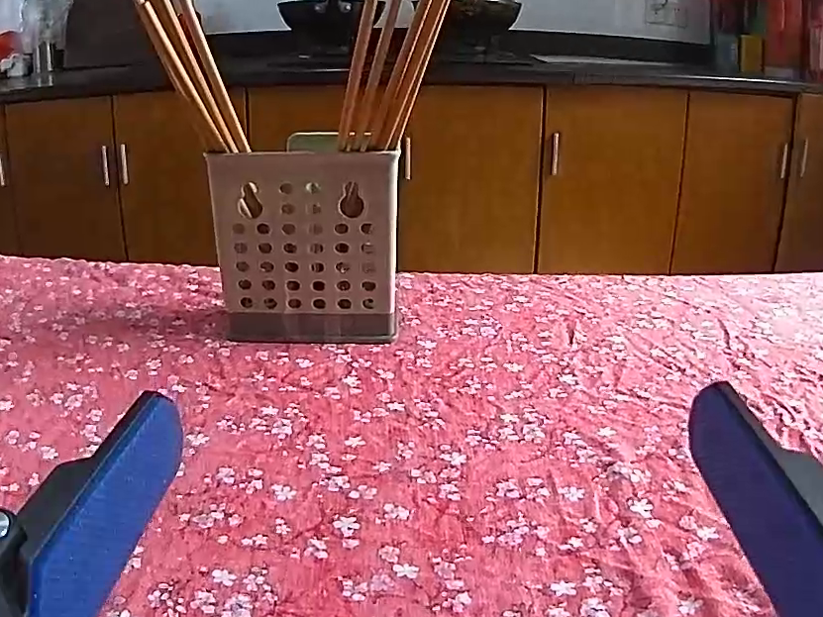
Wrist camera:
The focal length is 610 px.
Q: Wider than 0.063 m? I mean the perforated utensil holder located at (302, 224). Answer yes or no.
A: yes
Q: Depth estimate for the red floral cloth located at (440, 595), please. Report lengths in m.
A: 0.220
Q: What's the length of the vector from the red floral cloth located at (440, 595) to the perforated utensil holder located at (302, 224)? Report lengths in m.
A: 0.258
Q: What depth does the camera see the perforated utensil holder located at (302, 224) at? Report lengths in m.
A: 0.406
